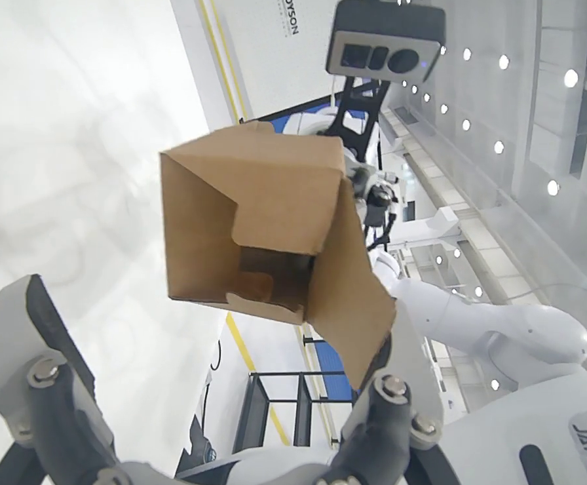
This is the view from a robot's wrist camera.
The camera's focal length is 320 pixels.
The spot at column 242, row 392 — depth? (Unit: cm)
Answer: Around 203.5 centimeters.
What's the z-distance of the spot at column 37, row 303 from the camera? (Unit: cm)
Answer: About 7.7 centimeters.
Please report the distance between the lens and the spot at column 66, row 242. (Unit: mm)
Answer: Estimated at 241 millimeters.
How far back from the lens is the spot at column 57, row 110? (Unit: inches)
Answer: Roughly 10.1 inches from the viewpoint.
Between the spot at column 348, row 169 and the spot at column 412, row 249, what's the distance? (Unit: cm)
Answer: That's roughly 631.7 centimeters.
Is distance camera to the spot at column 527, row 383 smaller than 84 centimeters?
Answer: yes
